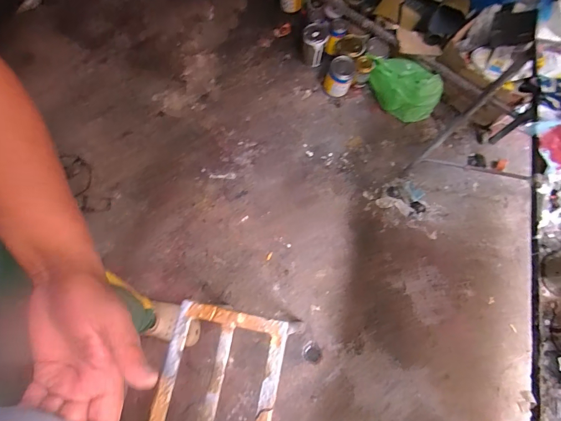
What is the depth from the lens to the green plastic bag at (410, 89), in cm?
137.0
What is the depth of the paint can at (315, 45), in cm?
142.1
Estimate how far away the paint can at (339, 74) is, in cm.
140.7
